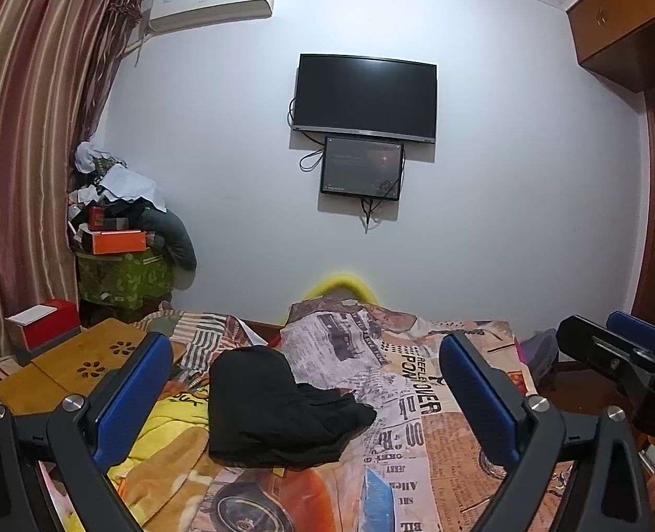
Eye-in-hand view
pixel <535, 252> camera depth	5.1 ft.
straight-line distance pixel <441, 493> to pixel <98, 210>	5.6 ft.
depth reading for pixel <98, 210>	4.3 ft.
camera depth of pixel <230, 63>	4.9 ft.
